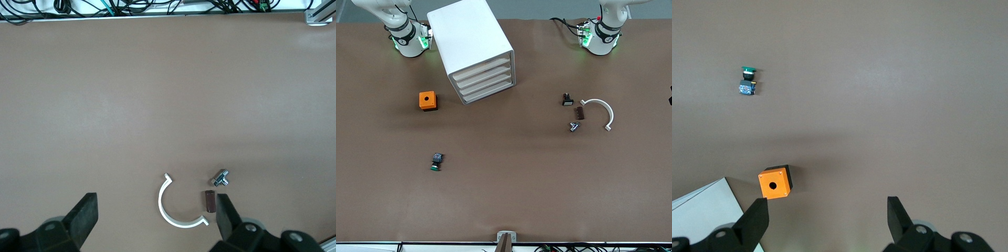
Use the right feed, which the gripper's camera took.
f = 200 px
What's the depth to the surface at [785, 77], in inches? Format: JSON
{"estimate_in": 23.8}
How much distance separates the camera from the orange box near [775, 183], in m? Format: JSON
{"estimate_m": 0.592}
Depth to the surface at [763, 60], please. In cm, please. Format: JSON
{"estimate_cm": 59.9}
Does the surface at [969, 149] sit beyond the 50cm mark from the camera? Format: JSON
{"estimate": true}
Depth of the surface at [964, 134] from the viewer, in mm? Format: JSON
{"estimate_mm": 611}
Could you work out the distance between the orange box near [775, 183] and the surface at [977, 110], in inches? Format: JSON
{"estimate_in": 25.0}
